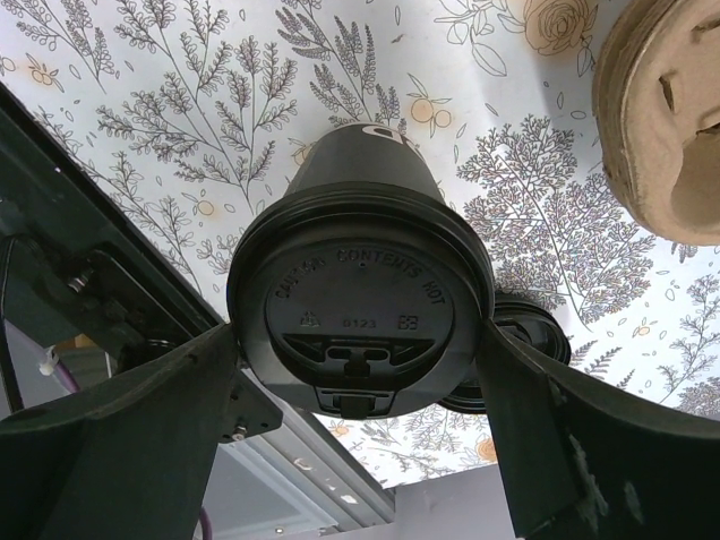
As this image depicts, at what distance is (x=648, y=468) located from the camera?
6.0 cm

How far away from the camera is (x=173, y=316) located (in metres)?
0.301

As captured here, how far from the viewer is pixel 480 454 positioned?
1.284ft

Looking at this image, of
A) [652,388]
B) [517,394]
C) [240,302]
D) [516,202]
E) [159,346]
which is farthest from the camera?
[652,388]

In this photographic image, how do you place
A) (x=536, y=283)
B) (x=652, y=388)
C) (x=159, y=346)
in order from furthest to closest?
(x=652, y=388) → (x=159, y=346) → (x=536, y=283)

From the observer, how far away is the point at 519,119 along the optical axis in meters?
0.216

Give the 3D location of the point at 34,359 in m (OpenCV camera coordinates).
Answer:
(-0.250, 0.069, 0.337)

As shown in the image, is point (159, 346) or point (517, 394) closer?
point (517, 394)

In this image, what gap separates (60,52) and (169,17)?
0.186 ft

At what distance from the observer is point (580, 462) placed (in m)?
0.079

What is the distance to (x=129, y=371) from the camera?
0.099 m

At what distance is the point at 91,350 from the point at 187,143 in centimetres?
19.8

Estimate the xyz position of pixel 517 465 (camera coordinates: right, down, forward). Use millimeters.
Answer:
(40, 49, 110)

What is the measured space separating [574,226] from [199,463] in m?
0.224

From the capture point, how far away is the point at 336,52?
0.659ft

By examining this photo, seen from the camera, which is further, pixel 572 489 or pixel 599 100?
pixel 599 100

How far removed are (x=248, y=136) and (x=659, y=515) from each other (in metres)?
0.217

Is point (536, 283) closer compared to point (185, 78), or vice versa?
point (185, 78)

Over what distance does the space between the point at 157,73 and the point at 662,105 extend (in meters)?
0.209

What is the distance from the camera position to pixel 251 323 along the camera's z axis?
13.7 centimetres

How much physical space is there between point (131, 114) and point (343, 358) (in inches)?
6.69

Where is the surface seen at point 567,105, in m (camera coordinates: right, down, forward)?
(0.099, -0.078, 0.211)

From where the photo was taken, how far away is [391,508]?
46.3cm
